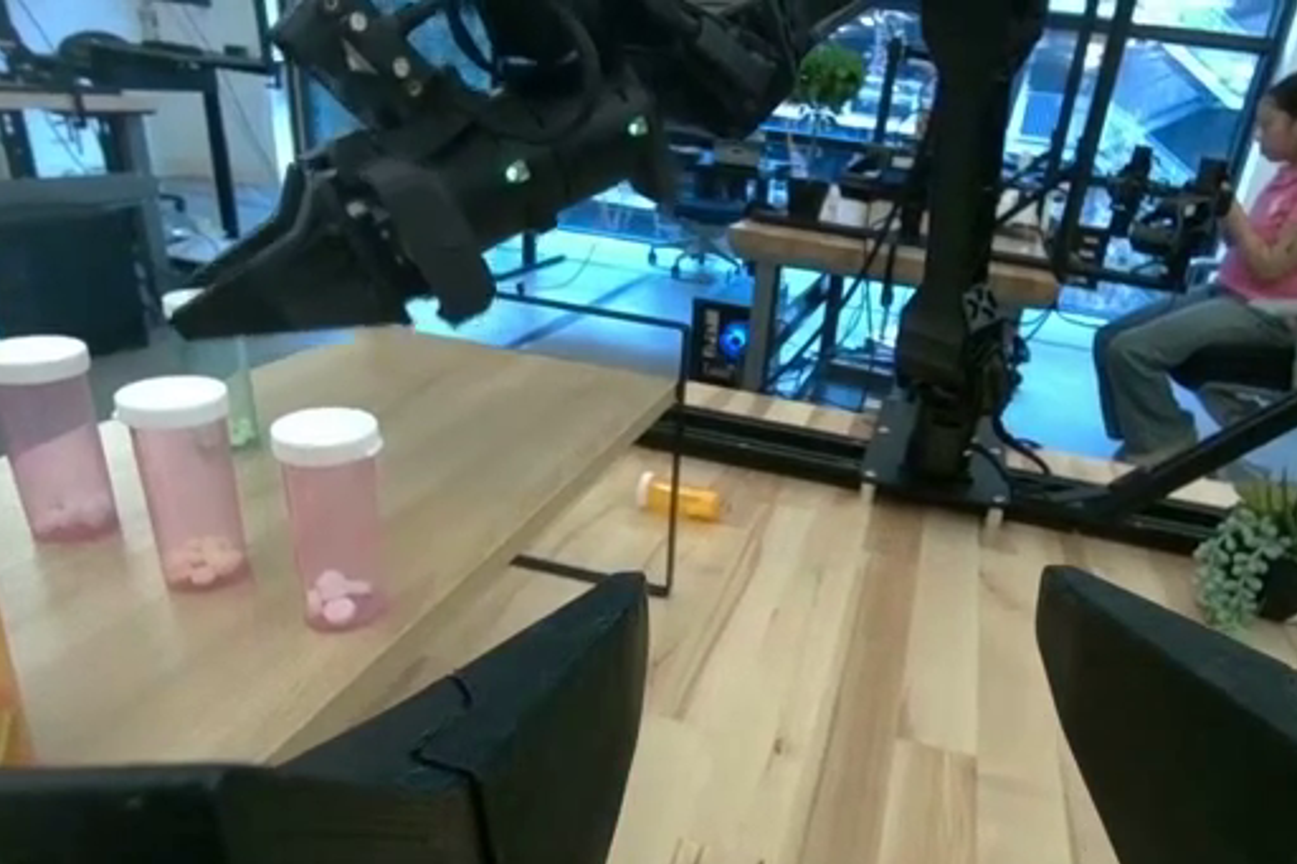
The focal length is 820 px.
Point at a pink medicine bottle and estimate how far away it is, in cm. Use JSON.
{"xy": [322, 439], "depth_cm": 22.3}
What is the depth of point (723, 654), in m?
0.486
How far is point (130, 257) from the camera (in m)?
2.715
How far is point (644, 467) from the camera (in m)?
0.704
